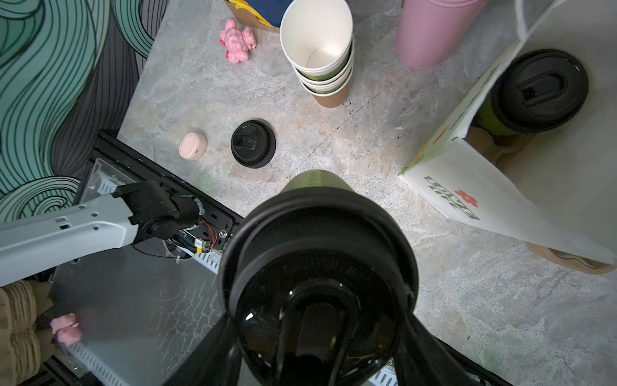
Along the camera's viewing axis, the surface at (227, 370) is 0.079 m out.
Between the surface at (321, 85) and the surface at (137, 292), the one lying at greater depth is the surface at (137, 292).
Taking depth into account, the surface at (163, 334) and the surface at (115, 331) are 0.135 m apart.
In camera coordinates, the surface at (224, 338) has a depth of 0.075 m.
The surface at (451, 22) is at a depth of 0.286 m.
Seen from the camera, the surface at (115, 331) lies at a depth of 0.513 m.
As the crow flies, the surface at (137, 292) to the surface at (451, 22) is 0.763 m.
